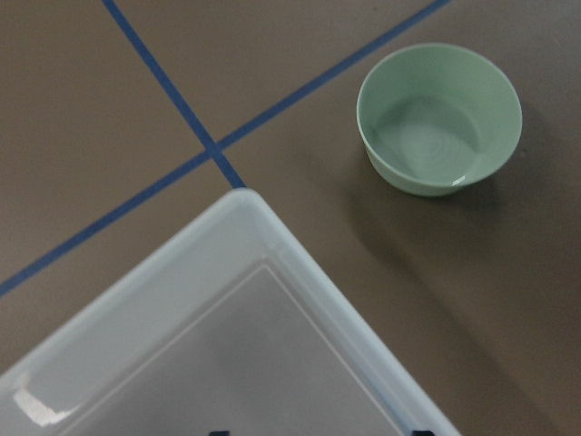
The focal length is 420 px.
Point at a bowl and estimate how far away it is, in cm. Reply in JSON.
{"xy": [440, 113], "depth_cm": 35.5}
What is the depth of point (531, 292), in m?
0.30
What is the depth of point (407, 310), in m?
0.30
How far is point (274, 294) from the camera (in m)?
0.32
